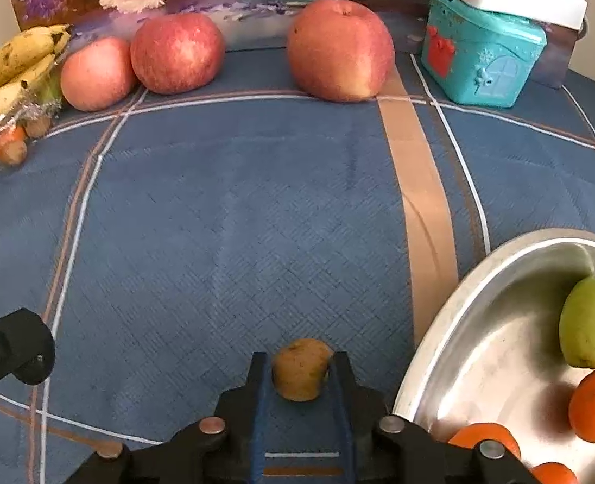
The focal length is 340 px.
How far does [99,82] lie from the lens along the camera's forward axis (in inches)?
8.61

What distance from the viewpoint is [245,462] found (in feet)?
0.209

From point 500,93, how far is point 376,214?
6.80 inches

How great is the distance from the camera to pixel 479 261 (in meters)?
0.152

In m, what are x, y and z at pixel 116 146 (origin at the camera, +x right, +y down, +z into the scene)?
(-0.131, -0.072, 0.211)

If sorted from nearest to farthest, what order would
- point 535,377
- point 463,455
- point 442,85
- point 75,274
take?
point 463,455
point 535,377
point 75,274
point 442,85

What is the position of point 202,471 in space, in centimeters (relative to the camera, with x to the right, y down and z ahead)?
(-2.1, 4.9, 5.7)

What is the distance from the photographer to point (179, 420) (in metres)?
0.126

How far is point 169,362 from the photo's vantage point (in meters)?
0.139

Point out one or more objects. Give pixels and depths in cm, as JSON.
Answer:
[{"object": "small brown fruit", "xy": [301, 369], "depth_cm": 11.9}, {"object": "teal house-shaped box", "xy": [480, 48], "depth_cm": 18.0}, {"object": "silver tray", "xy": [439, 338], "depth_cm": 11.1}]

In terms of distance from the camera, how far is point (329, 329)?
143 millimetres

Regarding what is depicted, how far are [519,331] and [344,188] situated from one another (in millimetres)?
120

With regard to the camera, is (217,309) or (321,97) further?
(321,97)

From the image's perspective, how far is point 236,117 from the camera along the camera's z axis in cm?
21.6

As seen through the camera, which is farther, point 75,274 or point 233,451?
point 75,274

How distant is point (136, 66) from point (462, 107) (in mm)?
257

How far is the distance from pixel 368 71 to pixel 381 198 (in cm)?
9.2

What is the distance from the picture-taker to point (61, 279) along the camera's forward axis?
0.536 ft
